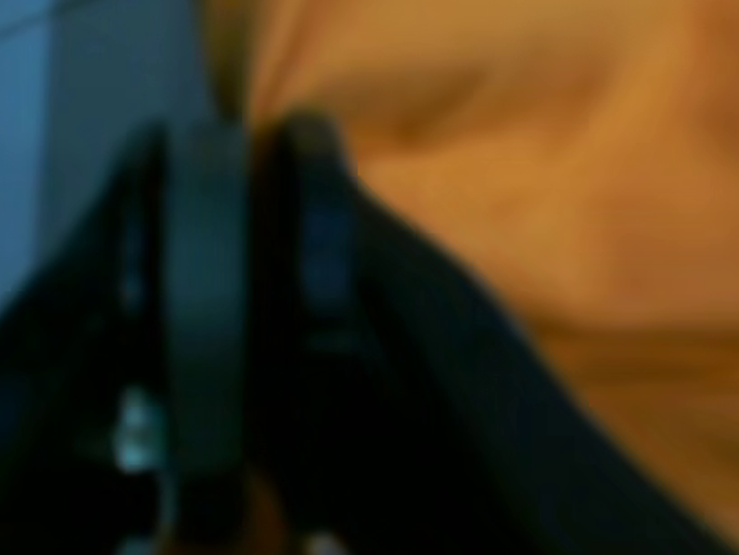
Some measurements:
[request] From this vantage point, how far off is the t-shirt at (712,140)? In cm, please.
[reply] 18.1
[request] how far away is pixel (685,223) from the camera in this shot
In cm, please.
[reply] 17.6
[request] What's the range from the camera to pixel (629,351)? In cm, please.
[reply] 17.0
[request] How much distance separates the camera from pixel (28,161)? In cm, please.
[reply] 20.5
[request] What's the distance between pixel (629,351) and the t-shirt at (712,140)? In cm, please.
[reply] 4.1
[request] Estimate depth: pixel (51,107). In cm, please.
[reply] 20.8
[request] I need to know if pixel (84,112) is closer than 30 centimetres to the camera.
[reply] Yep
